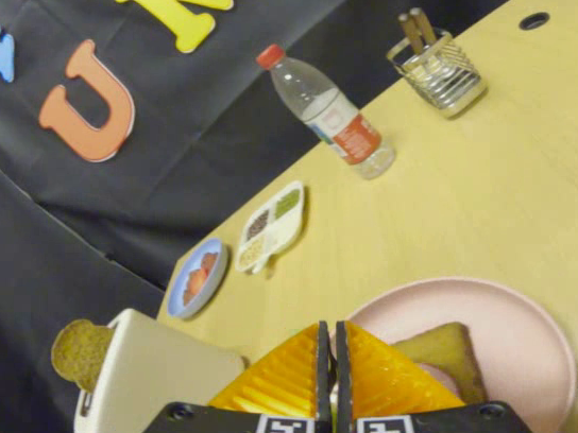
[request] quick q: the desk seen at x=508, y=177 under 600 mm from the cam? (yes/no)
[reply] Yes.
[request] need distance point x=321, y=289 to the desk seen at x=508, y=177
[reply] 242 mm.
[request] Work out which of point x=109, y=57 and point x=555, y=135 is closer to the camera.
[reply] Point x=555, y=135.
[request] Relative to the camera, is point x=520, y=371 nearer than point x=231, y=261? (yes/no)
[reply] Yes.
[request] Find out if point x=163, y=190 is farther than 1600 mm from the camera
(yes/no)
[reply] No.
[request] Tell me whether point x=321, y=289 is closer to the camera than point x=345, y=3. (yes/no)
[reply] Yes.
